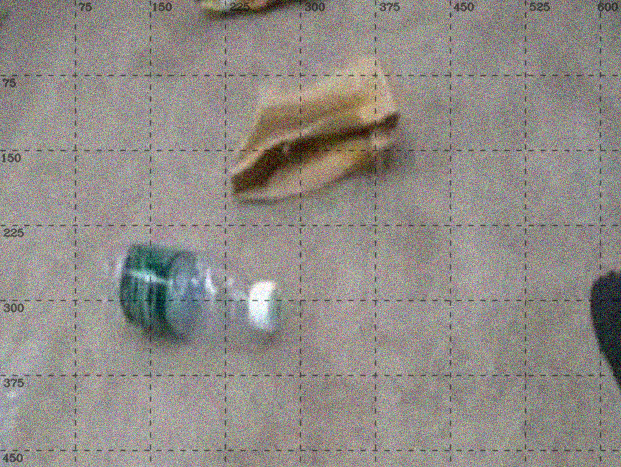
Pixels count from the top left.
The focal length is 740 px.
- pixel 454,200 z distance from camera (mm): 714
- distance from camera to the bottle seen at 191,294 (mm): 650
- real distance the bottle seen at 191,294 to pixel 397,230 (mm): 198
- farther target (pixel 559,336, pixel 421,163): pixel 421,163
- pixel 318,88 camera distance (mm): 760
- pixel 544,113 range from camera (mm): 763
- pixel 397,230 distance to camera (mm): 705
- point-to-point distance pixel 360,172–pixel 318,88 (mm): 78
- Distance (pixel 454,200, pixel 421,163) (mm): 62
